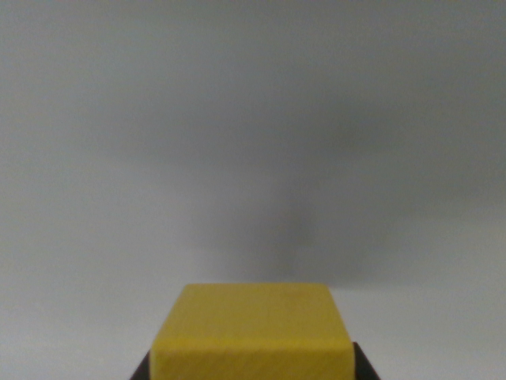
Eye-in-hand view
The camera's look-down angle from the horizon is 83 degrees.
